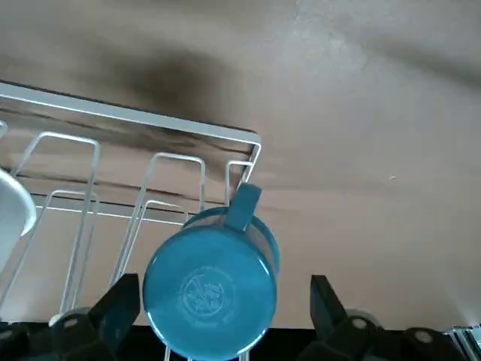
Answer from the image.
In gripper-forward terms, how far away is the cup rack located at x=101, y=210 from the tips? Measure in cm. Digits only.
15.7
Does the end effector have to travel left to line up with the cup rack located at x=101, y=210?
Yes
